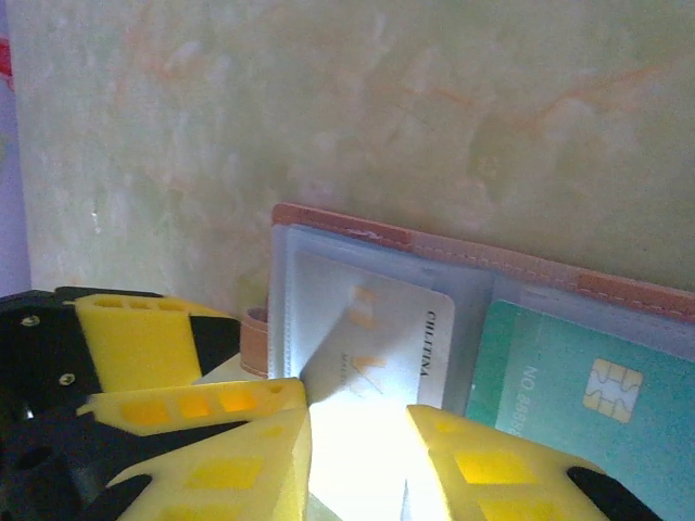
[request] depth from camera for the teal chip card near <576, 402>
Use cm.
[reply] Its depth is about 8.6 centimeters.
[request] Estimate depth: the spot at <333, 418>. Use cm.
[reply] Its depth is about 13.0 centimeters.
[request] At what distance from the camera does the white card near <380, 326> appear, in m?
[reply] 0.114 meters.
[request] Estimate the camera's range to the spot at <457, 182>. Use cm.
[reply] 10.9 centimeters.
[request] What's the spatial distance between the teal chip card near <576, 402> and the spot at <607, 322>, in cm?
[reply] They're about 1.8 centimeters apart.
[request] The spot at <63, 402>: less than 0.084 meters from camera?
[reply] no
